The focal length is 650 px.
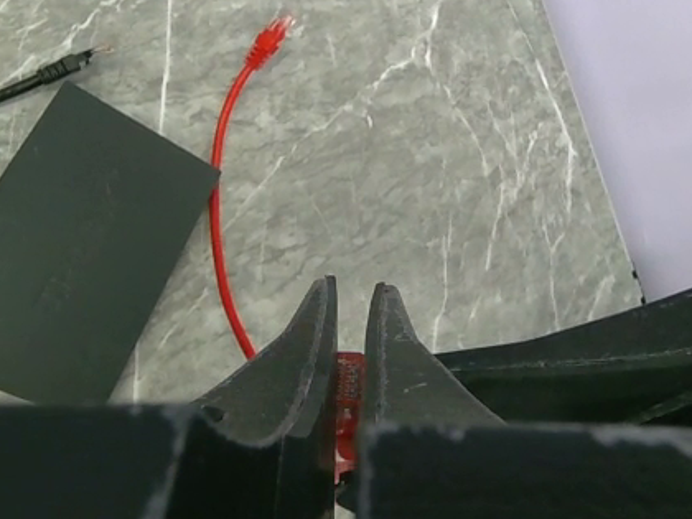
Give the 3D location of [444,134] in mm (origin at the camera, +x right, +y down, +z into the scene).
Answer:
(82, -105, 531)

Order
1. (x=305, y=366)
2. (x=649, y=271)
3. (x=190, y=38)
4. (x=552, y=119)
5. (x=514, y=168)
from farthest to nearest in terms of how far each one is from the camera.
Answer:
(x=649, y=271) > (x=552, y=119) > (x=514, y=168) > (x=190, y=38) > (x=305, y=366)

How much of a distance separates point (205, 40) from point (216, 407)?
0.397 metres

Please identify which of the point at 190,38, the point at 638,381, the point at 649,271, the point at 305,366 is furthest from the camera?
the point at 649,271

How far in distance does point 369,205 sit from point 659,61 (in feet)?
1.127

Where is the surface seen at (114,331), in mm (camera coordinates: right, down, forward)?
(-123, 38, 354)

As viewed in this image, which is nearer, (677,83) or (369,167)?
(369,167)

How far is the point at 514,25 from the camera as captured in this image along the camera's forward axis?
1.970ft

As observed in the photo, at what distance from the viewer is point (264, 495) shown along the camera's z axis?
5.1 cm

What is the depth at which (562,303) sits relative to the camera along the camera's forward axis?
1.885ft

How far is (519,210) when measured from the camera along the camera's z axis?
0.564 metres

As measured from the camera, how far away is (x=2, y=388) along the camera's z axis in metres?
0.324

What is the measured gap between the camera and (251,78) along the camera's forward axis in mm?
446

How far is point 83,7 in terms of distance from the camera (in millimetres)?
394

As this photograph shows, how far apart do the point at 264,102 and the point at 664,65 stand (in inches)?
15.73

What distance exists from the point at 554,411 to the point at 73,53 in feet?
1.157

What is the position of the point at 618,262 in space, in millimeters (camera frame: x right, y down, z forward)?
(272, 3, 626)

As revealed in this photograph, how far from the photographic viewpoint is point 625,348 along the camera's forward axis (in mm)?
144

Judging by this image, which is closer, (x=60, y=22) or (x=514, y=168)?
(x=60, y=22)

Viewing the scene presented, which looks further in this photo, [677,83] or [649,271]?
[649,271]

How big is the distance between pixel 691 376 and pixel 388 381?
0.288 ft

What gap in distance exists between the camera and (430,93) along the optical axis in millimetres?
530

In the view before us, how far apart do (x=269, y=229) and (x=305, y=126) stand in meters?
0.083
